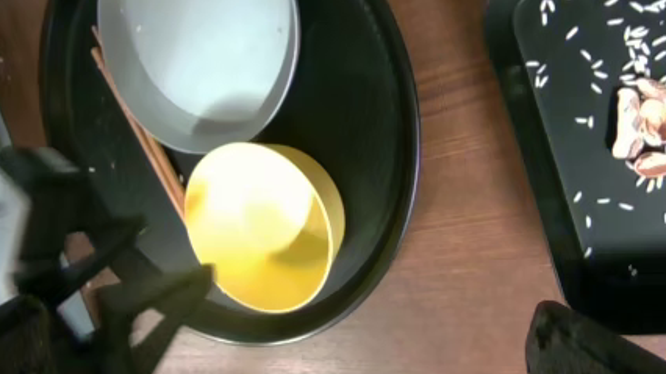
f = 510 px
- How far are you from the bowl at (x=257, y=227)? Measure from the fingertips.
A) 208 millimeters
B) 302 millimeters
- B
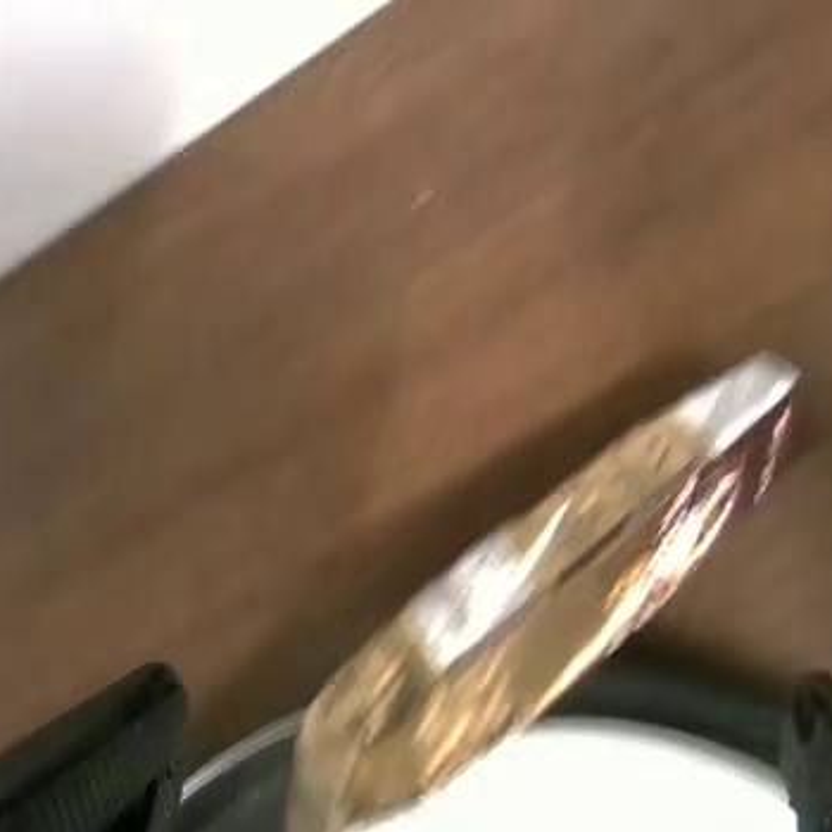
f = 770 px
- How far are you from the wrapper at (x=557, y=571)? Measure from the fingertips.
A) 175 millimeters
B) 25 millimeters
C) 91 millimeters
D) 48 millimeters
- C
